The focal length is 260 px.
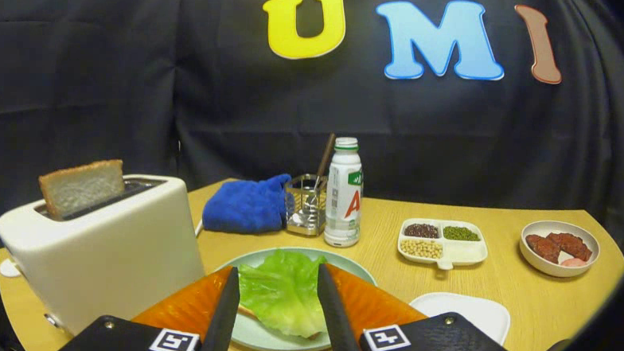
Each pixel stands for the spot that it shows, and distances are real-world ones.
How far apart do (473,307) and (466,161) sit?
1.715 ft

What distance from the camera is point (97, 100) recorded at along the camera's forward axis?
0.64 m

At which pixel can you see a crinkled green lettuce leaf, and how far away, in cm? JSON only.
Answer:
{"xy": [283, 291], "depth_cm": 27.0}

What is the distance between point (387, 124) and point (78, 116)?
38.91 inches

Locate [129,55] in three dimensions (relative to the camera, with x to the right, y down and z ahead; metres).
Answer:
(-0.672, -0.522, 0.700)

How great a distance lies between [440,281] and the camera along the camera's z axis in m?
0.31

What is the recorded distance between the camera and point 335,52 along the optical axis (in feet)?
2.30

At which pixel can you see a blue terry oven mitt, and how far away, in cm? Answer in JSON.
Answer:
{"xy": [247, 204], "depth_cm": 50.9}

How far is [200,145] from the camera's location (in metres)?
0.98

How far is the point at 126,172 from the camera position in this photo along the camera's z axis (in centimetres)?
80.8

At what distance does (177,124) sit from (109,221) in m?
0.97

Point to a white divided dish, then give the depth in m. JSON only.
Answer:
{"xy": [442, 243], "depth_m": 0.389}

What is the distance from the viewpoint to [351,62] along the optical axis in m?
0.69

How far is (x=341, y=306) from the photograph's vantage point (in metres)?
0.10

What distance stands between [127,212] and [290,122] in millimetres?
671

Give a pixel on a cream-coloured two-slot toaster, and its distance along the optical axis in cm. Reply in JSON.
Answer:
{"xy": [103, 251], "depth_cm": 15.3}

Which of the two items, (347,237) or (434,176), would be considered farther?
(434,176)

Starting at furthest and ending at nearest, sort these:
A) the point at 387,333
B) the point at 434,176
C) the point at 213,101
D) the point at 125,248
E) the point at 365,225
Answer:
the point at 213,101 → the point at 434,176 → the point at 365,225 → the point at 125,248 → the point at 387,333

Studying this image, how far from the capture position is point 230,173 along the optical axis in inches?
37.46

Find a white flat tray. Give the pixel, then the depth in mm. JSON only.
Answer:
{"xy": [470, 311], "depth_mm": 221}

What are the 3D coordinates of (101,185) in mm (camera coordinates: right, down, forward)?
(-227, 15, 216)

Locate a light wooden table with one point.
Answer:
(502,279)

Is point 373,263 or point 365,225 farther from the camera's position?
point 365,225
